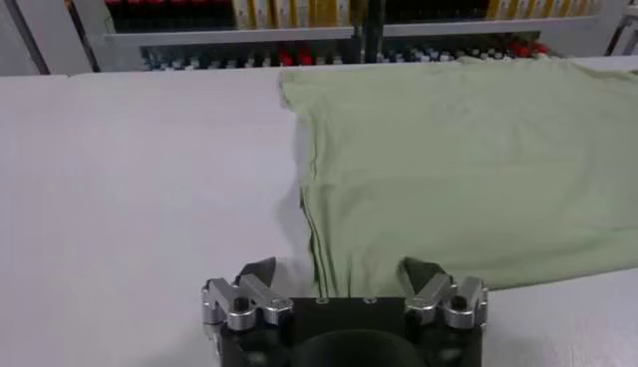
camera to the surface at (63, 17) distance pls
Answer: Estimated at 1.610 m.
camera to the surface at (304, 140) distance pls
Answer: Estimated at 0.392 m.
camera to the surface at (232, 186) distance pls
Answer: Estimated at 0.320 m.
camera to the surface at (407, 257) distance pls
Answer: Estimated at 0.248 m.
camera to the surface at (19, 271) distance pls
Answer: Estimated at 0.242 m.
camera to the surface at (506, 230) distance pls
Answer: Estimated at 0.271 m.
